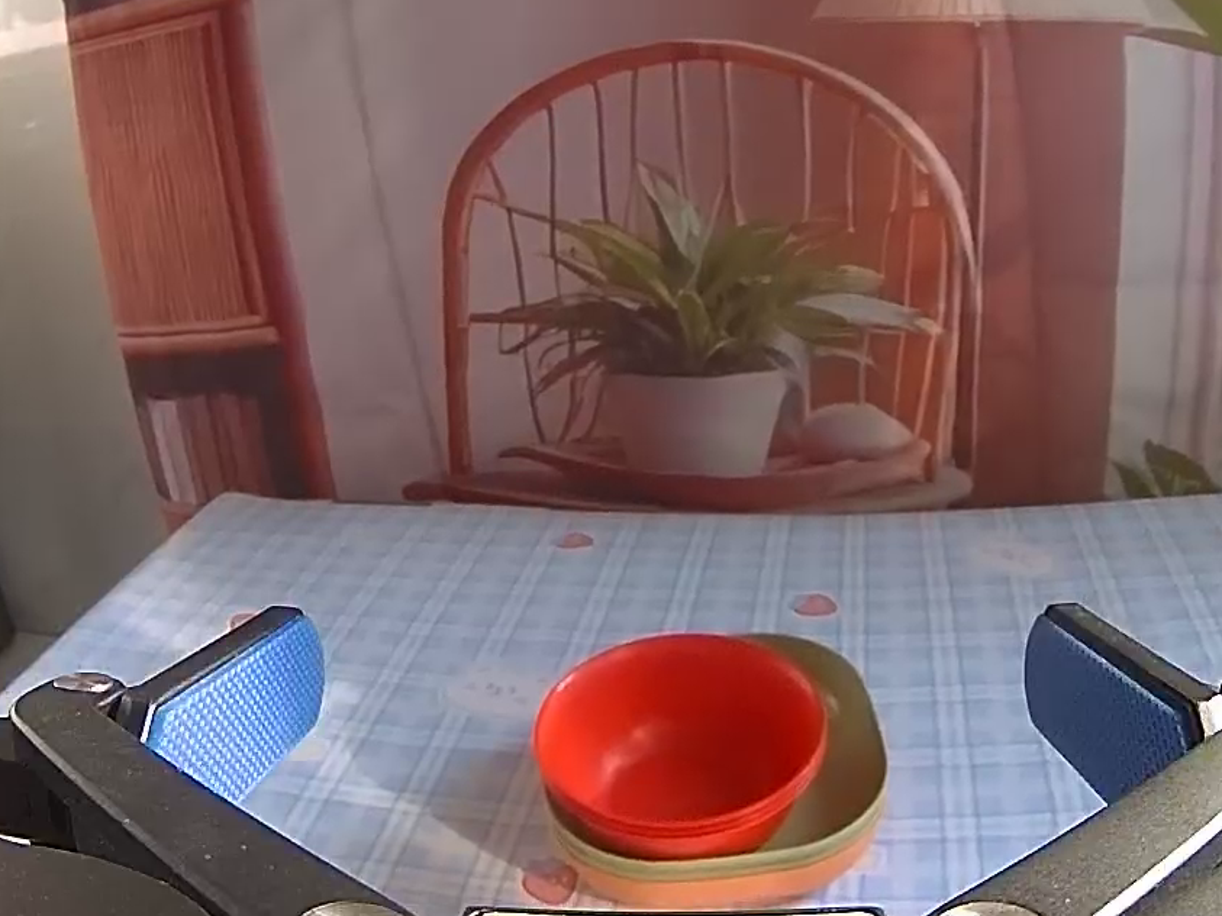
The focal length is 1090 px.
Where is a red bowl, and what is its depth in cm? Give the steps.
Position in the image: (671, 742)
Edge pixels: (534, 746), (824, 746)
Apparent span = 824 − 534 = 290 px
Real span ≈ 12.1 cm
Distance from the camera = focal length × real span ÷ apparent span = 1090 × 12.1 ÷ 290 = 45.5 cm
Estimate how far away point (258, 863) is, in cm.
6.1
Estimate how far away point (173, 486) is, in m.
0.952
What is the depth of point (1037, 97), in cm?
75.6
